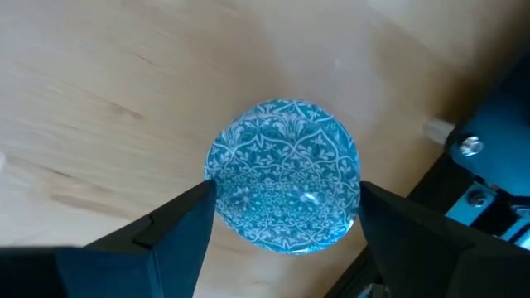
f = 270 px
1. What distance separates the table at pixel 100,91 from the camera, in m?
Estimated at 0.122 m.
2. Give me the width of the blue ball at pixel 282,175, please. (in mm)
I'd say 58 mm.
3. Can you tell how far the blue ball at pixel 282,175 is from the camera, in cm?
It's roughly 9.6 cm from the lens.
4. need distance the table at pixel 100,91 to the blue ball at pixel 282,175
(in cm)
It's about 9.2 cm.
